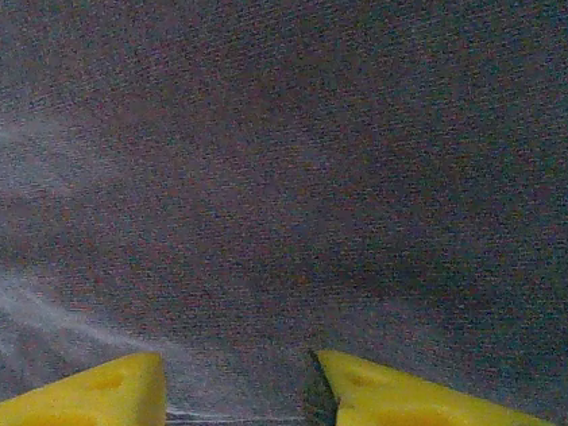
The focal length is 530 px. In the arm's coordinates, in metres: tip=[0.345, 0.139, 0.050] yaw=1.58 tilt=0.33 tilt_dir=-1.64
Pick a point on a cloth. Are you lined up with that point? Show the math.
Cloth: pixel (263, 109)
Spot straight below the gripper: (284, 262)
Gap right in the image: about -0.005 m
Gap up in the image: about 0.038 m
Image right, in the arm's axes = (cos(yaw), sin(yaw)) = (cos(1.58), sin(1.58)) = (-0.009, 1.000)
Image up, in the arm's axes = (-sin(yaw), cos(yaw)) = (-1.000, -0.009)
Move = gap right * image right + gap up * image up = -0.005 * (-0.009, 1.000) + 0.038 * (-1.000, -0.009) = (-0.038, -0.005) m
New position = tip + move = (0.345, 0.139) + (-0.038, -0.005) = (0.307, 0.134) m
Distance to move = sqrt((-0.038)^2 + (-0.005)^2) = 0.038 m
Lined up (within 0.02 m)? 0.038 >= 0.02, so no
